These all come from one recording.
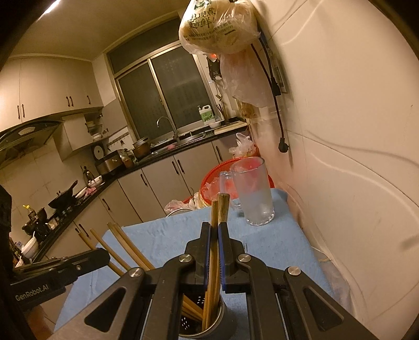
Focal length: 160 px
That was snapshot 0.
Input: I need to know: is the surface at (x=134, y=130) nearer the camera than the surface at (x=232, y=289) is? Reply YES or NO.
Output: NO
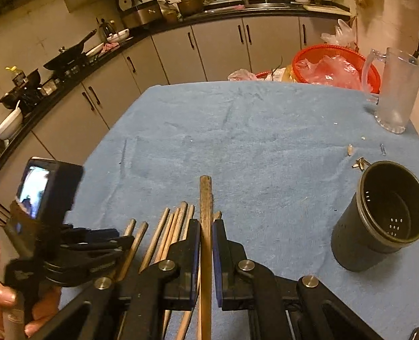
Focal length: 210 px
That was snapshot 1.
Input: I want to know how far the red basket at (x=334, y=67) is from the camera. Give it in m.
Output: The red basket at (x=334, y=67) sits about 0.50 m away.
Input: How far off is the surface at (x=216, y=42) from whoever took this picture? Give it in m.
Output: I'd estimate 1.25 m.
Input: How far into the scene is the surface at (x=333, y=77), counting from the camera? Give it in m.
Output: 0.49 m, roughly.
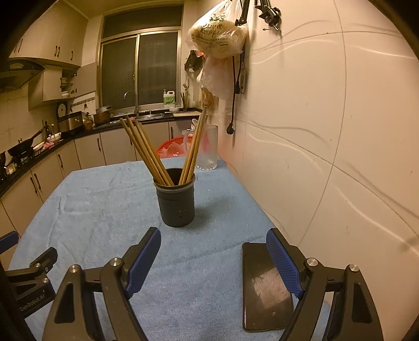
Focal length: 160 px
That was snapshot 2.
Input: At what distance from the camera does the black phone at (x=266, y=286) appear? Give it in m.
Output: It's about 0.20 m away.
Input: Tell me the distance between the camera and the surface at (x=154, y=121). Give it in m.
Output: About 1.38 m from the camera.
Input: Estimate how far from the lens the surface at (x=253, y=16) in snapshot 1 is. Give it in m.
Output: Roughly 1.01 m.
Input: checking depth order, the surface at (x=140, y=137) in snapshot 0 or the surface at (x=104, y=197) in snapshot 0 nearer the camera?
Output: The surface at (x=104, y=197) in snapshot 0 is the nearer one.
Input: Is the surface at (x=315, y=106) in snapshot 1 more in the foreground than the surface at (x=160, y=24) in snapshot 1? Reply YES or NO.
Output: YES
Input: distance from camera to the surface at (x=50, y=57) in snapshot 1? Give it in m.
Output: Somewhere near 1.02 m.
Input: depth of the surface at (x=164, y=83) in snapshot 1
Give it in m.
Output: 1.61 m from the camera.
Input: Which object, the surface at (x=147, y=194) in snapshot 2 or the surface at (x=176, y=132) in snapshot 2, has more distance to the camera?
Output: My answer is the surface at (x=176, y=132) in snapshot 2.
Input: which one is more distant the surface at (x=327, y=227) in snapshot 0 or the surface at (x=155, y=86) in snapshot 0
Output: The surface at (x=155, y=86) in snapshot 0 sits farther back.
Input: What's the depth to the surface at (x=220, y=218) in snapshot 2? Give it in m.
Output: 0.35 m or so.
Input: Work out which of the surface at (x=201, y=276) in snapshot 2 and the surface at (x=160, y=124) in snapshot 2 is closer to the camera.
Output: The surface at (x=201, y=276) in snapshot 2, by the look of it.
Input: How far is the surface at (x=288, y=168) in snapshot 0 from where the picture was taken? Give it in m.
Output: The camera is 0.61 m from the surface at (x=288, y=168) in snapshot 0.
